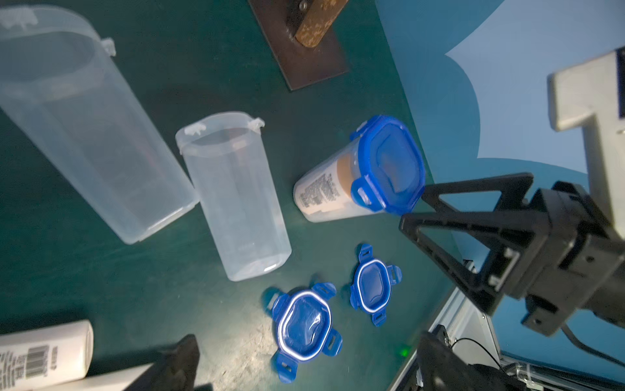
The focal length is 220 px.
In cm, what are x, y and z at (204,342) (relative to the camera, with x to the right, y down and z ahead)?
(-11.0, 13.0, 23.2)

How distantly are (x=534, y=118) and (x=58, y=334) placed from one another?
0.66 meters

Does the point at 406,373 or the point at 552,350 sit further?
the point at 552,350

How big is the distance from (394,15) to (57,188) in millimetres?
586

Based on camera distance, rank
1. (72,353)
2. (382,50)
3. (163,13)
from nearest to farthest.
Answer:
(72,353), (163,13), (382,50)

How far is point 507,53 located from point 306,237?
44.6cm

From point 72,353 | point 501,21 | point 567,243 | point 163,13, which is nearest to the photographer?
point 567,243

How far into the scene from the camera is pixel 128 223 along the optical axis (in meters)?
0.16

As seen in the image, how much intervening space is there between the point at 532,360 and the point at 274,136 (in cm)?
78.7

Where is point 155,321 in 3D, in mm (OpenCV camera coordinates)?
(-148, 99, 211)

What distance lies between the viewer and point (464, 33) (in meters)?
0.39

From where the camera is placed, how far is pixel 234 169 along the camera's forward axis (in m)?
0.20

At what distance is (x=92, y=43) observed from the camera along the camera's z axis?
0.15m

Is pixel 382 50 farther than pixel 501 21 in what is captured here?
Yes

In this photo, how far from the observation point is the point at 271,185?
0.22m

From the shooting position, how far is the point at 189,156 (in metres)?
0.19

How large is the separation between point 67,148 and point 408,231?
0.24 m

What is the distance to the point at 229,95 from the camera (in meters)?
0.27

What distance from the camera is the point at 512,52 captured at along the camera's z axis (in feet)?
1.20

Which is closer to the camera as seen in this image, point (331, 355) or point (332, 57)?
point (331, 355)

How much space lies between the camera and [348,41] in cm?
39.1

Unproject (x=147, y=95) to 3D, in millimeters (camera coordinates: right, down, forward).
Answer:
(-164, -111, 223)

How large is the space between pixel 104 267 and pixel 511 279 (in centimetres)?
30.9
